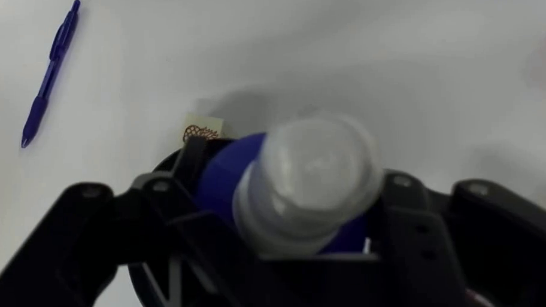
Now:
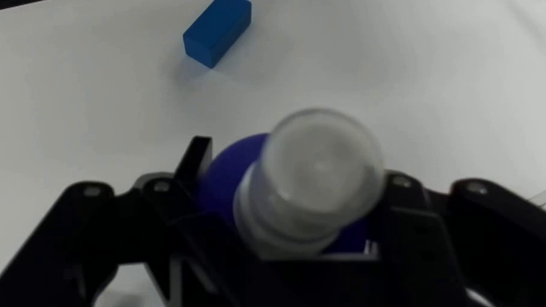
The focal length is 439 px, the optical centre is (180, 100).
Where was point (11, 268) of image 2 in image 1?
on the gripper
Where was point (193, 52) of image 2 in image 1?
out of view
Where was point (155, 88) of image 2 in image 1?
out of view
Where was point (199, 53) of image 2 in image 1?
out of view
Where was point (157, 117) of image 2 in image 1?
out of view
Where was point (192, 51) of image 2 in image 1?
out of view
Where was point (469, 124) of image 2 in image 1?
out of view
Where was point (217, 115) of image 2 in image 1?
out of view
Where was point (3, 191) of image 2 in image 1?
[107, 24]
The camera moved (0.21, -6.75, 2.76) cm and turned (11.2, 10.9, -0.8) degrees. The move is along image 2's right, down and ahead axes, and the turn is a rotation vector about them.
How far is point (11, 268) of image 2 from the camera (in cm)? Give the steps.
In image 1: it moves with the camera, so can't triangulate
Depth ≈ 9.2 cm
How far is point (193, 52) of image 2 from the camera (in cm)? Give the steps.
In image 1: out of view, so can't triangulate
Depth ≈ 38.4 cm
